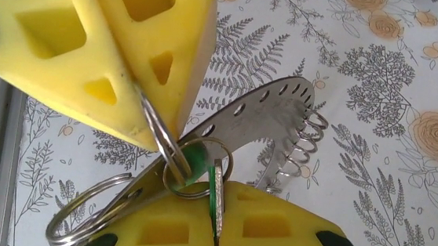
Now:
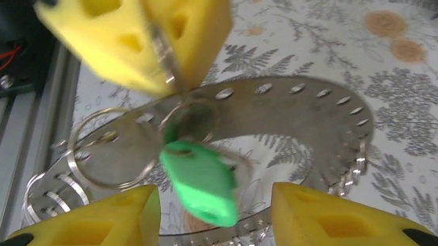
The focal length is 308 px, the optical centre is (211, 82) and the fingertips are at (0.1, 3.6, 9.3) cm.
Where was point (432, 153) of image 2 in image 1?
[399, 135]
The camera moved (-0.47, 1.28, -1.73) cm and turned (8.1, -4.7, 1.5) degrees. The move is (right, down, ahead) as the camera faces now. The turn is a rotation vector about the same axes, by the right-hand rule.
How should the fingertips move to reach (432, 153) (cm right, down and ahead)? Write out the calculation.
Match in image 1: (399, 135)
Lens distortion: small
With the camera's turn undone = (399, 135) rotated by (-8.1, 4.7, -1.5) degrees = (445, 180)
Shift in y = 180 - 153 = 27 px
Pixels from centre = 180 - 82 = 98 px
Depth = (focal length · move down - pixels from centre · move ahead) / shift = (308 · 1.28 - 98 · (-1.73)) / 27 = (394.24 - (-169.54)) / 27 = 563.78 / 27 = 20.9 cm
Right of the camera ≈ 15.2 cm
Down from the camera ≈ 5.0 cm
Offset = (right, down, depth) - fingertips = (15.2, 5.0, 20.9) - (0.1, 3.6, 9.3) = (15.1, 1.4, 11.6) cm
Would closing now pinch that exact spot? no
